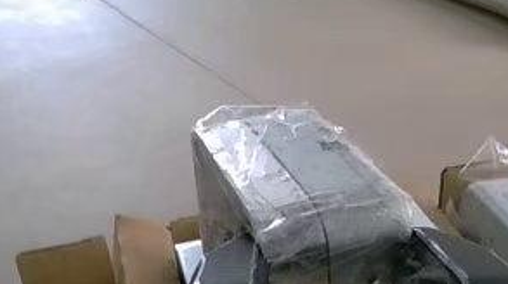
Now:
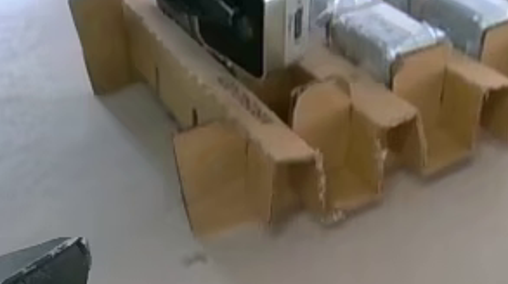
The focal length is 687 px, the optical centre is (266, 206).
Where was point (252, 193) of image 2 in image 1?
out of view
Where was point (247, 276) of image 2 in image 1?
out of view
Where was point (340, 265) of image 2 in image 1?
out of view
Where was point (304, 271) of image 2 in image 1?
out of view
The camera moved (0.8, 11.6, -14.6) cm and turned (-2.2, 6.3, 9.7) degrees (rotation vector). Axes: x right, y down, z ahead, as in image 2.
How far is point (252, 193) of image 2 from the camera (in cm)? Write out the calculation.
In image 1: out of view, so can't triangulate
Depth by eye ≈ 25.1 cm
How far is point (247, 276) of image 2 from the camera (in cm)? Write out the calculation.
In image 1: out of view, so can't triangulate
Depth by eye ≈ 23.3 cm
